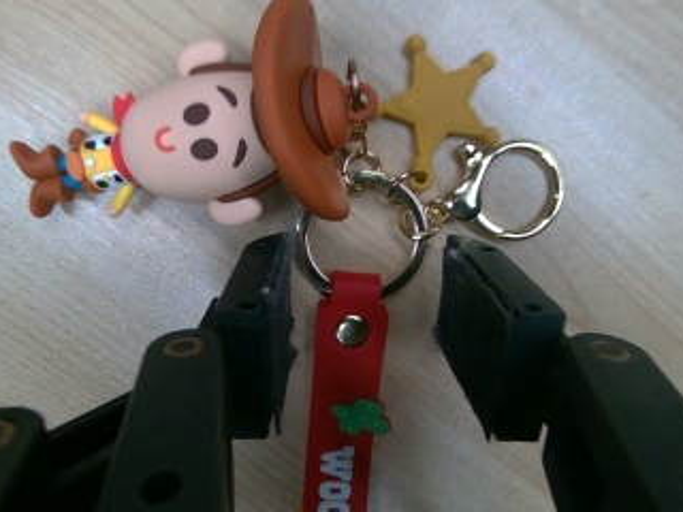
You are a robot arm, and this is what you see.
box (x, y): not visible
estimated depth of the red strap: 111 millimetres
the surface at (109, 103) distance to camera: 103 millimetres
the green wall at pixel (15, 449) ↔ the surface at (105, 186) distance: no green wall in this image
